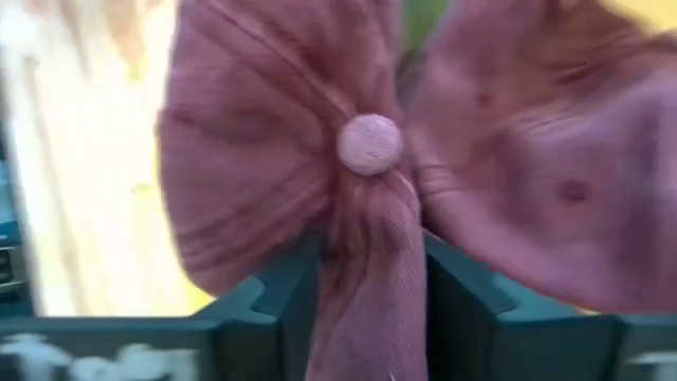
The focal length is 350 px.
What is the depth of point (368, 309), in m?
0.083
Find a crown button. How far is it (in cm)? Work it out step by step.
Pixel: (368, 143)
Edges: (338, 151), (401, 138)
Size in the image = sqrt((401 - 338)^2 + (151 - 138)^2) = 64 px
True size: about 1.6 cm
Depth = focal length * true size / size in the image = 350 * 1.6 / 64 = 8.8 cm
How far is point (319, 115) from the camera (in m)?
0.095
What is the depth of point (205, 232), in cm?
9.7
